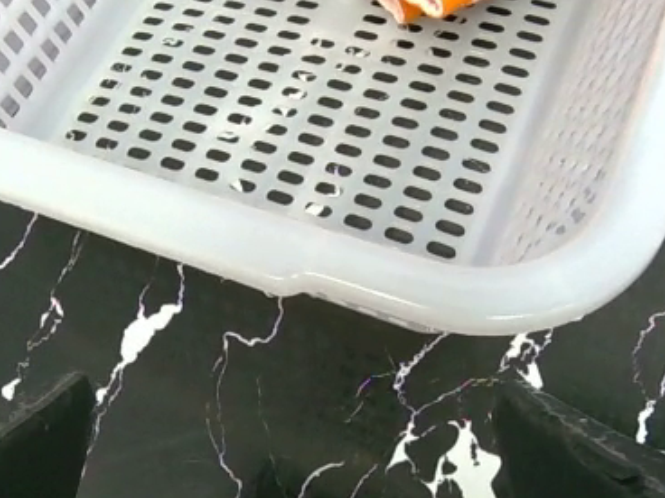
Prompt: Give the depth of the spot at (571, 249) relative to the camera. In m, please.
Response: It's about 0.137m away.

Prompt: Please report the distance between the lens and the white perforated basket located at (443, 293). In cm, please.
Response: Maybe 13.5cm.

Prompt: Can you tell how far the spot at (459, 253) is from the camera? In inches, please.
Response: About 9.8in from the camera.

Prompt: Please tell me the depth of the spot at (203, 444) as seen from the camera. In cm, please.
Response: The depth is 23.0cm.

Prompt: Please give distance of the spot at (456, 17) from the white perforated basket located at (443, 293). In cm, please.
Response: 20.4cm

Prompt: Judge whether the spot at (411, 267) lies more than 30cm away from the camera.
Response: No.

